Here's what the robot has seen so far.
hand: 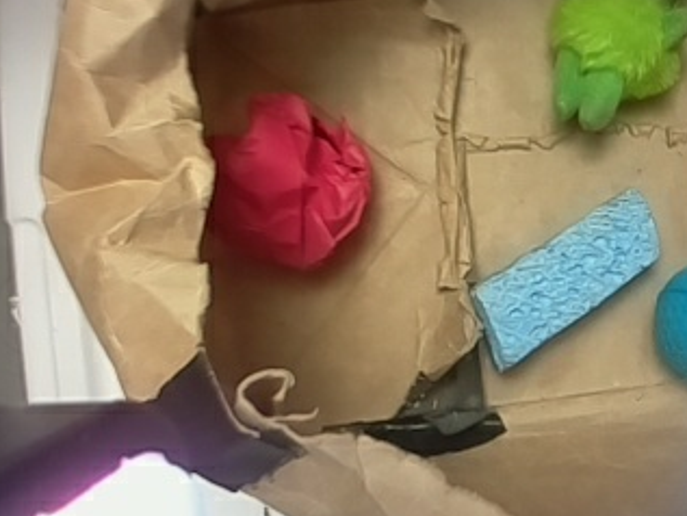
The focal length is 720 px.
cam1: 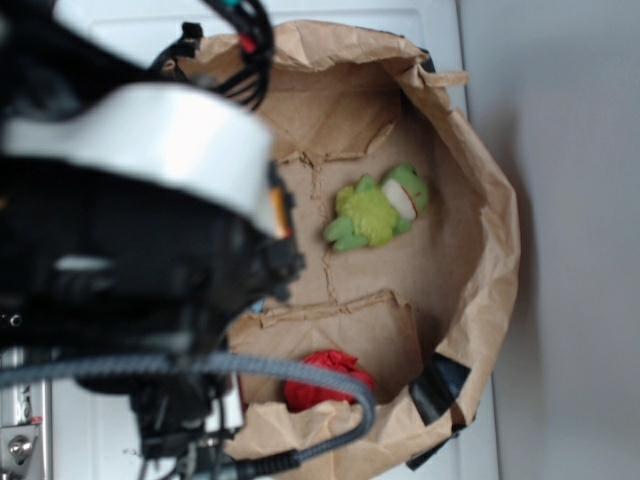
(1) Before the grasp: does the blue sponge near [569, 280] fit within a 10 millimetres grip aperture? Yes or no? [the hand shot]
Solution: No.
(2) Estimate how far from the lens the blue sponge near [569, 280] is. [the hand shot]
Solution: Approximately 235 millimetres.
